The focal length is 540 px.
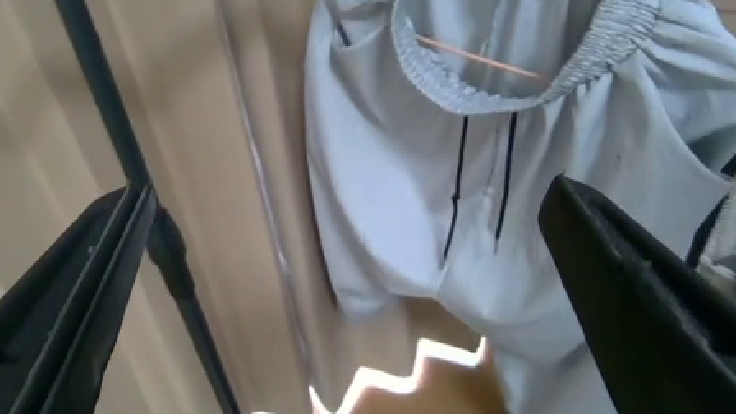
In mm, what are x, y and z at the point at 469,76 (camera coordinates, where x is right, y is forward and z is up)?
(76, 425, 100)

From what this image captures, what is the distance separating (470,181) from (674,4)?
0.189m

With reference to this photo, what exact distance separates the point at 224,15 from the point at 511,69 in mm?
324

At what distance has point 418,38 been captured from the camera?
1.375 feet

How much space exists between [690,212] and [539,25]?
16.2 cm

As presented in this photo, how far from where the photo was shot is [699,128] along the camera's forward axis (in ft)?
1.186

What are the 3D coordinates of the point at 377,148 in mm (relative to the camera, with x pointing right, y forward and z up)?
(7, 509, 55)

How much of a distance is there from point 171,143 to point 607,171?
48.4 centimetres

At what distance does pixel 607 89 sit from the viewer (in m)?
0.363

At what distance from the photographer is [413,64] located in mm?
415

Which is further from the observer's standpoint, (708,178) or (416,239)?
(416,239)

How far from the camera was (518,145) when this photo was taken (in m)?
0.418

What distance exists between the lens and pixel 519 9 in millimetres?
392

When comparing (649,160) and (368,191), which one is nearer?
(649,160)

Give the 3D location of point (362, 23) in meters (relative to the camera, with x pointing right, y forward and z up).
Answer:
(-0.006, 0.447, 0.151)

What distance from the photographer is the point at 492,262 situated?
0.490 meters

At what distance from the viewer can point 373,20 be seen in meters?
0.439

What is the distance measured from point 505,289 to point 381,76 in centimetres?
21.8

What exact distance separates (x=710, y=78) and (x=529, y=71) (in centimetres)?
10.8

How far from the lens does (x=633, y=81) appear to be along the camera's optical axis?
0.351 meters
